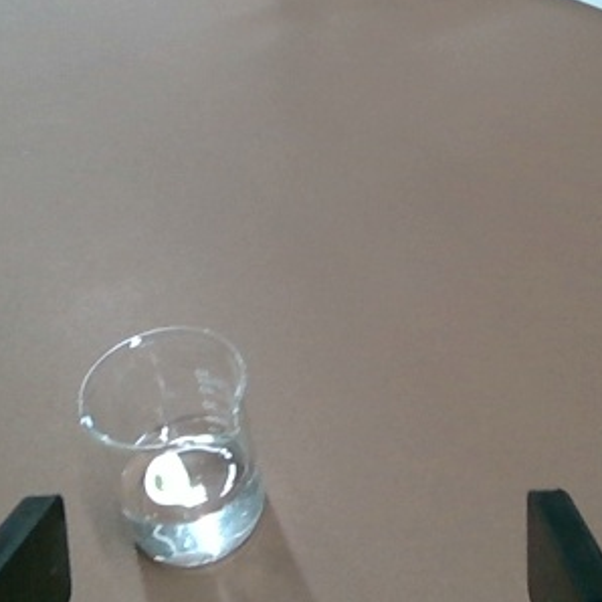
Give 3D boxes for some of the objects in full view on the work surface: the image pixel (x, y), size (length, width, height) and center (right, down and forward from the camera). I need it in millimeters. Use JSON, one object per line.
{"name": "clear glass cup", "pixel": [162, 411], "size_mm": [60, 50, 44], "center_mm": [-38, 46, 261]}

